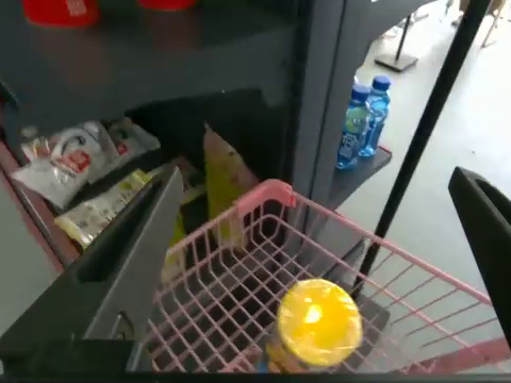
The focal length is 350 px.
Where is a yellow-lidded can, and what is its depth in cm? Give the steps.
Pixel: (317, 315)
Opposite edges: (277, 325), (361, 325)
Size in the image = 361 - 277 = 84 px
Physical size ≈ 7.5 cm
Depth = focal length × physical size / size in the image = 350 × 7.5 / 84 = 31.2 cm
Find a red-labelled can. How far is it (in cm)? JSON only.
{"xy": [62, 15], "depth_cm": 31.1}
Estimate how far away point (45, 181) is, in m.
0.68
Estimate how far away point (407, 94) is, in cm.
221.8
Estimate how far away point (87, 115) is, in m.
0.27
